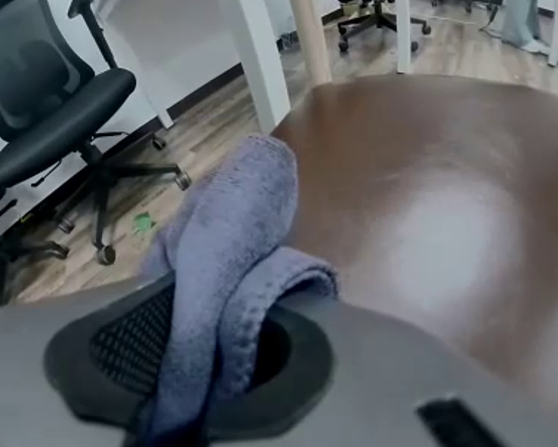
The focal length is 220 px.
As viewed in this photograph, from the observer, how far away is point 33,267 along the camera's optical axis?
0.622m

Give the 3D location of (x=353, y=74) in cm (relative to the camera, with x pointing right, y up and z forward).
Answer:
(42.5, 71.5, 101.4)

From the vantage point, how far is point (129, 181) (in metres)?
0.828

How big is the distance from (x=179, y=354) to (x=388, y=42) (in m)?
1.786

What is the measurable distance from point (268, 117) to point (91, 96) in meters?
0.512

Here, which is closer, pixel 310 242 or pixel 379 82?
pixel 310 242

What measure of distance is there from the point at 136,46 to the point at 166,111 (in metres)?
0.398

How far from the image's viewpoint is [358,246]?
0.406 feet

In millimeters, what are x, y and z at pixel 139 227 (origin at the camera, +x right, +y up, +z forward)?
(-476, -33, 688)

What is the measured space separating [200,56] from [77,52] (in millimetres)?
697

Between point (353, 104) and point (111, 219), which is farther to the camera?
point (111, 219)

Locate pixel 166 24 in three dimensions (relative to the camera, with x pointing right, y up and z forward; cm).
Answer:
(-50.8, 101.5, 74.7)

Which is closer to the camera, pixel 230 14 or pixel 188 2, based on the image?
pixel 230 14

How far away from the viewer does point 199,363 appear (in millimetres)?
92

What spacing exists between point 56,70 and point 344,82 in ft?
3.368

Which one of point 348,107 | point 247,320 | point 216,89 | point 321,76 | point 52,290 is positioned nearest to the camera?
point 247,320

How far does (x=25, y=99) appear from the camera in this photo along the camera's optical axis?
1.275ft

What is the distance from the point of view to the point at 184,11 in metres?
0.768

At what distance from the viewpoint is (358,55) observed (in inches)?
44.39

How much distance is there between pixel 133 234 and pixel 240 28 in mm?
707

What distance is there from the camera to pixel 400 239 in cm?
12.2

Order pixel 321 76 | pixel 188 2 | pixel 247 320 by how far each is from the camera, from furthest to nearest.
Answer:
pixel 188 2
pixel 321 76
pixel 247 320

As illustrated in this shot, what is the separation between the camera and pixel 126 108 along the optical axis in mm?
860
